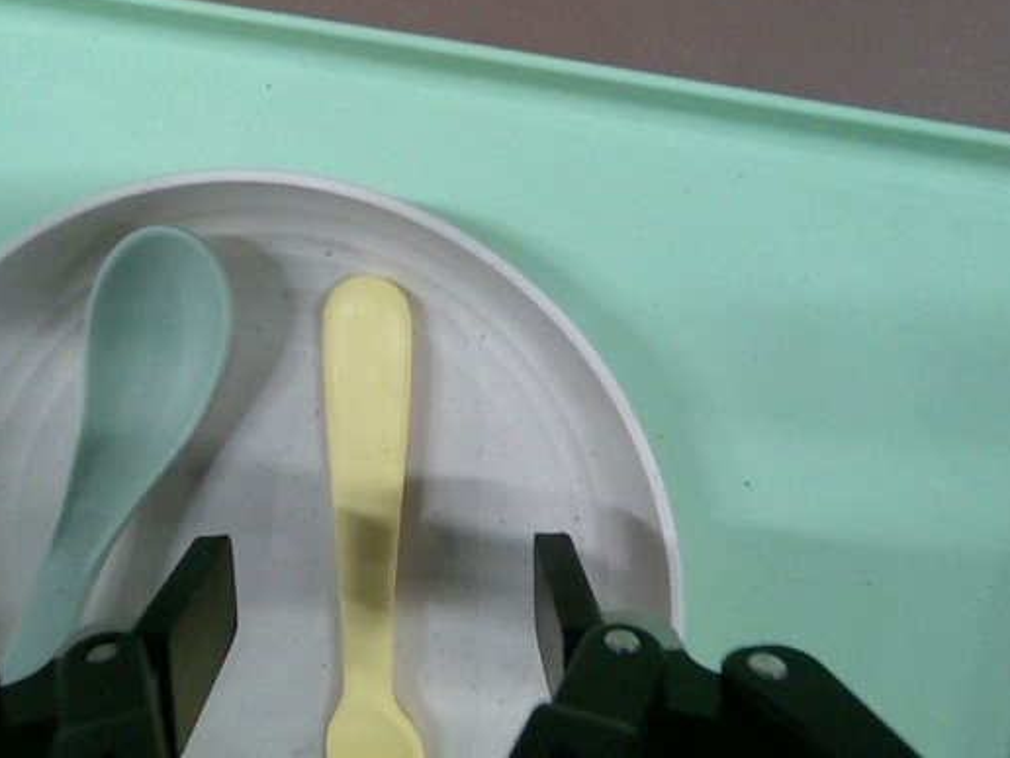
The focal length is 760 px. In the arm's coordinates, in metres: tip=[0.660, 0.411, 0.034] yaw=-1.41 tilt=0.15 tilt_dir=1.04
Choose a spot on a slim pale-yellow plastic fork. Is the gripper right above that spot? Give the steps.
Slim pale-yellow plastic fork: pixel (367, 486)
Spot straight below the gripper: (400, 529)
Error right in the picture ≈ -0.007 m
Error up in the picture ≈ 0.011 m
Picture right, in the arm's axes = (cos(yaw), sin(yaw)) = (cos(-1.41), sin(-1.41)) = (0.160, -0.987)
Picture up, in the arm's axes = (-sin(yaw), cos(yaw)) = (0.987, 0.160)
Move = error right × picture right + error up × picture up = -0.007 × (0.160, -0.987) + 0.011 × (0.987, 0.160) = (0.010, 0.009) m
Goal = tip + move = (0.660, 0.411) + (0.010, 0.009) = (0.670, 0.420) m
Distance to move = √(0.010² + 0.009²) = 0.013 m
Lined up (within 0.02 m)? 0.013 < 0.02, so yes
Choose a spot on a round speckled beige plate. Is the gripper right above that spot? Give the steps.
Round speckled beige plate: pixel (527, 408)
Spot straight below the gripper: (400, 529)
Error right in the picture ≈ 0.032 m
Error up in the picture ≈ 0.029 m
Picture right, in the arm's axes = (cos(yaw), sin(yaw)) = (cos(-1.41), sin(-1.41)) = (0.160, -0.987)
Picture up, in the arm's axes = (-sin(yaw), cos(yaw)) = (0.987, 0.160)
Move = error right × picture right + error up × picture up = 0.032 × (0.160, -0.987) + 0.029 × (0.987, 0.160) = (0.034, -0.027) m
Goal = tip + move = (0.660, 0.411) + (0.034, -0.027) = (0.694, 0.384) m
Distance to move = √(0.034² + (-0.027)²) = 0.043 m
Lined up (within 0.02 m)? 0.043 ≥ 0.02, so no
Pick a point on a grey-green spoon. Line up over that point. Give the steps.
Grey-green spoon: pixel (126, 408)
Spot straight below the gripper: (400, 529)
Error right in the picture ≈ -0.065 m
Error up in the picture ≈ 0.032 m
Picture right, in the arm's axes = (cos(yaw), sin(yaw)) = (cos(-1.41), sin(-1.41)) = (0.160, -0.987)
Picture up, in the arm's axes = (-sin(yaw), cos(yaw)) = (0.987, 0.160)
Move = error right × picture right + error up × picture up = -0.065 × (0.160, -0.987) + 0.032 × (0.987, 0.160) = (0.021, 0.069) m
Goal = tip + move = (0.660, 0.411) + (0.021, 0.069) = (0.681, 0.480) m
Distance to move = √(0.021² + 0.069²) = 0.072 m
Lined up before the move (within 0.02 m)? 0.072 ≥ 0.02, so no
